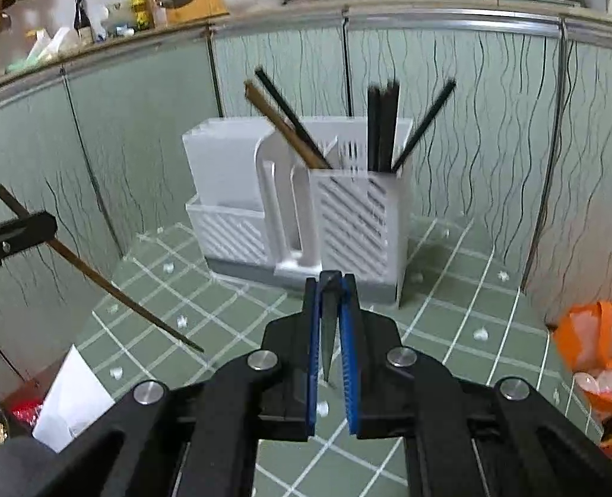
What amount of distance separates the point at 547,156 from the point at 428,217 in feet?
0.96

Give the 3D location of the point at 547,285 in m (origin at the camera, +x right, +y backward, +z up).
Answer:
(0.526, -0.673, -0.098)

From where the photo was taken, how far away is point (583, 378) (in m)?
0.47

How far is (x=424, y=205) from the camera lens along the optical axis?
788mm

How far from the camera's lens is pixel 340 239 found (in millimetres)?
344

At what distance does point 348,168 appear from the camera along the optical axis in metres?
0.38

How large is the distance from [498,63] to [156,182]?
87.0cm

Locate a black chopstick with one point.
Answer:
(327, 333)

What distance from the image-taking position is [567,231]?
587 millimetres

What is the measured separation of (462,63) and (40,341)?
1.16m

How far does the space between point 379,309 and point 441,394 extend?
0.32 m

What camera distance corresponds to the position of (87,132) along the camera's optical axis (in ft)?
2.35

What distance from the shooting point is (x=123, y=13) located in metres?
1.06

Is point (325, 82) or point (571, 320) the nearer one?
point (571, 320)

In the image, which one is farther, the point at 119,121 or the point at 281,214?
the point at 119,121

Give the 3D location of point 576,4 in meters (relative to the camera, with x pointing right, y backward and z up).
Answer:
(0.506, -0.420, 0.438)

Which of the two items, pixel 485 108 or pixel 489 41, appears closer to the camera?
pixel 489 41

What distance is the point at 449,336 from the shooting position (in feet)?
1.12
